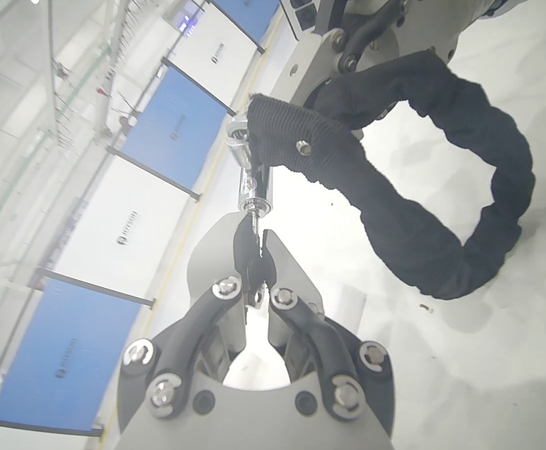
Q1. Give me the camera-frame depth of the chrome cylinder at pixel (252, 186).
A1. 0.4 feet

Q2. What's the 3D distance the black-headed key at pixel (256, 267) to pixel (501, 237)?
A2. 0.7 feet

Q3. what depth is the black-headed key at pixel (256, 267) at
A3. 0.4 feet

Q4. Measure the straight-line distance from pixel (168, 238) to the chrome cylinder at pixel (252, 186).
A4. 9.7 feet

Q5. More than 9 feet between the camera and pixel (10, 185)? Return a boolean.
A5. true

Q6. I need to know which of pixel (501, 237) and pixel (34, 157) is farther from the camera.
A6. pixel (34, 157)

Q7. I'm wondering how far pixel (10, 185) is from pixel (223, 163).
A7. 13.6 feet

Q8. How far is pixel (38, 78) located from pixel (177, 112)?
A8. 11.1 feet

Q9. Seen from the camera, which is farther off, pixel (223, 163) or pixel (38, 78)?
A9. pixel (38, 78)

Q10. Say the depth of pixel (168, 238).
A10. 9.2 feet

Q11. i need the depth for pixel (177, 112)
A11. 9.8 feet

